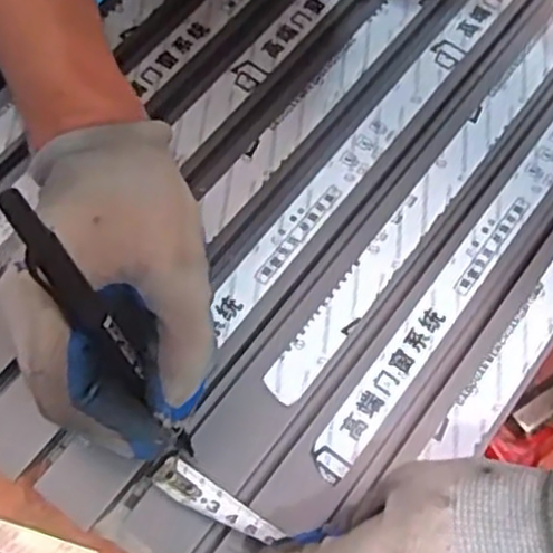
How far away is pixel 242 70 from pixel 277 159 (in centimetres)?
6.2

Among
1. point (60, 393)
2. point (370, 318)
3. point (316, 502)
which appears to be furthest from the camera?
point (370, 318)

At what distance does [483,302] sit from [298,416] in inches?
4.49

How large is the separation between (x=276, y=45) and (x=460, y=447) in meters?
0.252

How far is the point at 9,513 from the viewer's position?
0.452 metres

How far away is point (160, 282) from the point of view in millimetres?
320

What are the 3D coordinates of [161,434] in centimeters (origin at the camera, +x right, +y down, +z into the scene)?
(-4.8, 6.5, 33.1)

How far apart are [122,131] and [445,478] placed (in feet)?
0.634

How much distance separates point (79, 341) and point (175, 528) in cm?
11.4

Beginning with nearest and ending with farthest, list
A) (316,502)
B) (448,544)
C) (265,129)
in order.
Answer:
(448,544), (316,502), (265,129)

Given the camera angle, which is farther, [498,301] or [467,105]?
[467,105]

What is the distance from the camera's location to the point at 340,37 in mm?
475

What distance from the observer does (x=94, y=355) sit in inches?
12.20

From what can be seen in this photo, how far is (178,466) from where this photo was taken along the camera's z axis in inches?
14.40

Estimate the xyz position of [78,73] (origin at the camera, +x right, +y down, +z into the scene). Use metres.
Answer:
(-0.085, -0.087, 0.344)

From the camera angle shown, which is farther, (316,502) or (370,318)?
(370,318)

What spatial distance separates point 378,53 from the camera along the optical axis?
1.543 ft

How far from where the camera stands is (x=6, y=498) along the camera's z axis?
17.83 inches

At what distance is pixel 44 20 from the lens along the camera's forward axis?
340 mm

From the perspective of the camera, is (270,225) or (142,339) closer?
(142,339)

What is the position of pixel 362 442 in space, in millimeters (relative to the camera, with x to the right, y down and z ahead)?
(41, 80, 380)

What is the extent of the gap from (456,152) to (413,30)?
86mm

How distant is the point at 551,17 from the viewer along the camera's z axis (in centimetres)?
48.5
